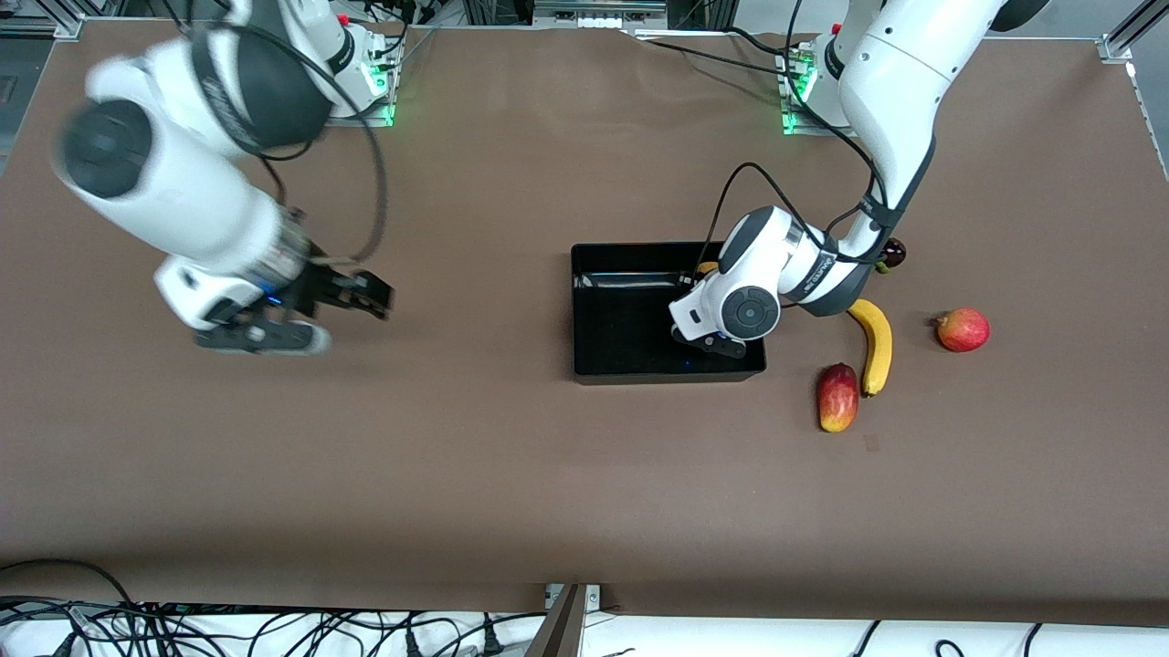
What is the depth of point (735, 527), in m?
0.999
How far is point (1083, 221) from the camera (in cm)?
118.6
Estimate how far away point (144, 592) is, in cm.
96.6
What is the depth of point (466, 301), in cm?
113.2
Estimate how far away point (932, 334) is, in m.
1.105
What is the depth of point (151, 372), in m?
1.085
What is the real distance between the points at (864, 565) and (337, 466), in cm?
90.2
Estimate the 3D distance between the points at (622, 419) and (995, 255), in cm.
80.1
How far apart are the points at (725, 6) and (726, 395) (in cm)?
159.6
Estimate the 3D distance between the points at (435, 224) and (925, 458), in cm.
100.3
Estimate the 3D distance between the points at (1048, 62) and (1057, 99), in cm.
10.0
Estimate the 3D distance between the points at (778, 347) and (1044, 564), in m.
0.547
